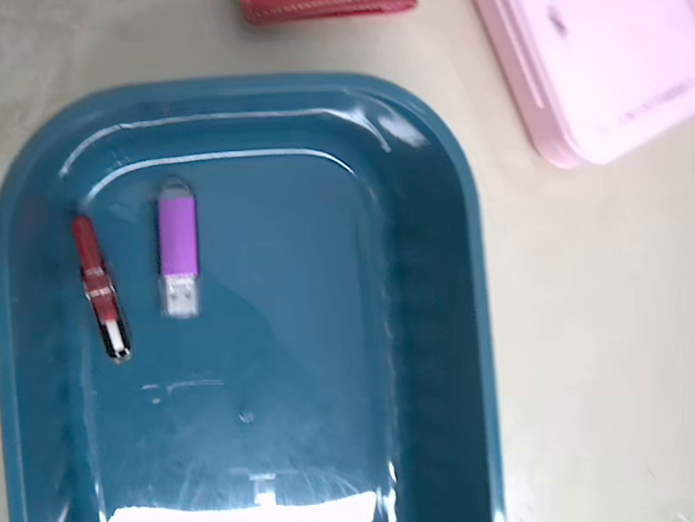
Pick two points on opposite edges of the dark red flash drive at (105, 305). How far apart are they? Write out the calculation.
Real span ≈ 5.6 cm
Edges: (74, 217), (124, 360)
Span in the image = √((124 − 74)² + (360 − 217)²) = 151 px
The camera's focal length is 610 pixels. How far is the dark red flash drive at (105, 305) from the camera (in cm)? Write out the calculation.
Distance from the camera = focal length × real span / span in the image = 610 × 5.6 / 151 = 22.6 cm
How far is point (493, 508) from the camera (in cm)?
20.8
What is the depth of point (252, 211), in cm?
25.6
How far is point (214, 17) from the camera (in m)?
0.25
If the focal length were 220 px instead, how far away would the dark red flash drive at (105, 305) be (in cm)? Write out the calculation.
Distance from the camera = focal length × real span / span in the image = 220 × 5.6 / 151 = 8.2 cm
